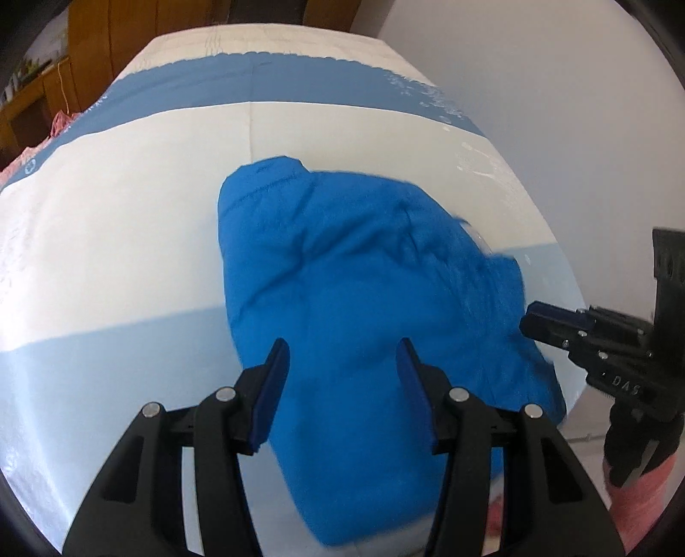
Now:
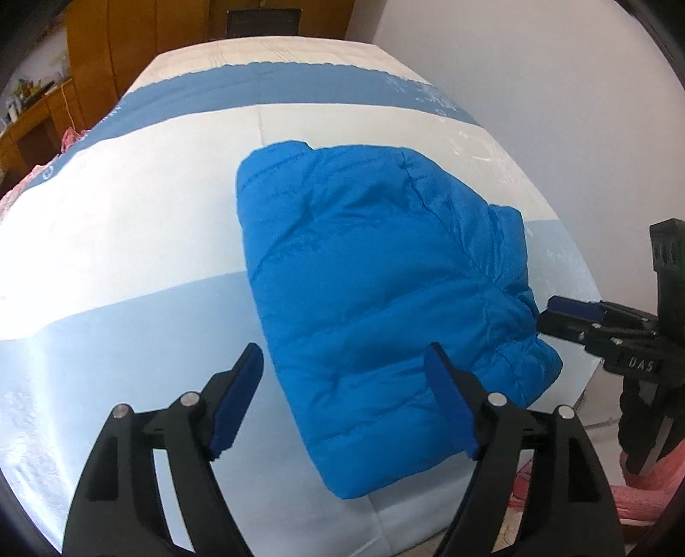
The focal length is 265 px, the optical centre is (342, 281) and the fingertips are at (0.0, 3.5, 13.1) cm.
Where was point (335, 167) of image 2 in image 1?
[330, 202]
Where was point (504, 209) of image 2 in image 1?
[502, 262]
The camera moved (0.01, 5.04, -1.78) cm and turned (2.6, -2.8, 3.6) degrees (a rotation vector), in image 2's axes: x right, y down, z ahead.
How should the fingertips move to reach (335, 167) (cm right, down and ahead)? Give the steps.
In image 1: (330, 202)
Lens distortion: too large to triangulate
Depth by eye ≈ 22.0 cm
Right of the camera ≈ -0.6 cm
Down from the camera ≈ -10.1 cm
From the fingertips = (right, down, depth) − fingertips = (-0.6, -10.1, 22.0) − (0.0, 3.5, 13.1) = (-0.6, -13.6, 8.9) cm
Between the fingers? no
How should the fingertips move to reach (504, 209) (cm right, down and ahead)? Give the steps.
In image 1: (502, 262)
Lens distortion: too large to triangulate
Depth by eye ≈ 23.1 cm
Right of the camera ≈ 16.9 cm
Down from the camera ≈ -7.6 cm
From the fingertips = (right, down, depth) − fingertips = (16.9, -7.6, 23.1) − (0.0, 3.5, 13.1) = (16.9, -11.1, 10.0) cm
Between the fingers? no
